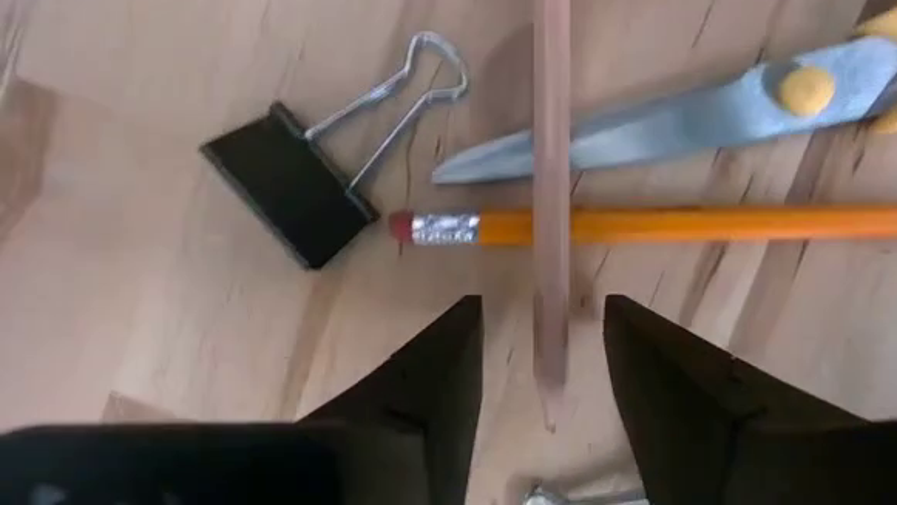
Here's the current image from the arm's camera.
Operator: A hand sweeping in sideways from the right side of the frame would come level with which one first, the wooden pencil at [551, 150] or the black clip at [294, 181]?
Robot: The wooden pencil.
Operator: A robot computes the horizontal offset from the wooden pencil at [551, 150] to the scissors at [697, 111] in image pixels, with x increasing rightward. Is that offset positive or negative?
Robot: Positive.
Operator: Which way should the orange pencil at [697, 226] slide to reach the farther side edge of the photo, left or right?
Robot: Left.
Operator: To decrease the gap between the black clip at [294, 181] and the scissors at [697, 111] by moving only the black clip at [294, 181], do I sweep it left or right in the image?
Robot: Right.
